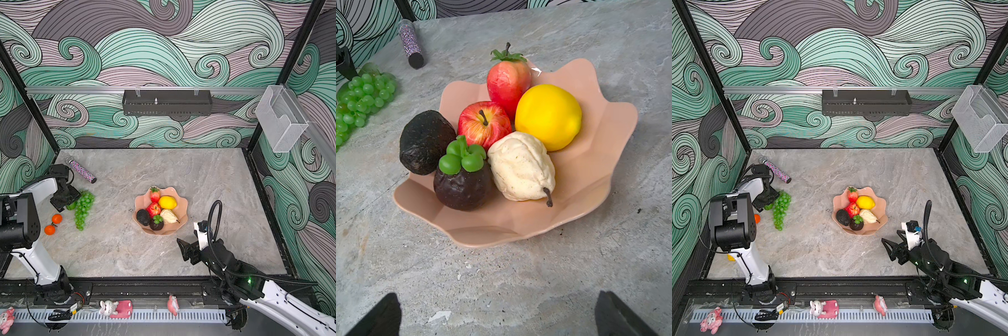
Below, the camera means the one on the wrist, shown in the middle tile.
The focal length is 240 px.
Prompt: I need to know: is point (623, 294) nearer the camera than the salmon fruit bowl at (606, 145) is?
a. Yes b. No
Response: a

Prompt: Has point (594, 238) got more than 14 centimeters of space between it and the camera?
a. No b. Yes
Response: b

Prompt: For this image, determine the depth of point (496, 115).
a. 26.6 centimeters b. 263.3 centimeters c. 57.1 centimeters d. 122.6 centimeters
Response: a

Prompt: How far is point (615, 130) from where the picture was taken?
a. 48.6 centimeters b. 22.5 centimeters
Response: b

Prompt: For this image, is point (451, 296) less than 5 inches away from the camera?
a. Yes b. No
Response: b

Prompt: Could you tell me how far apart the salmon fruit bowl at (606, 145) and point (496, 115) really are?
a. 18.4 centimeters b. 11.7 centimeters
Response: b

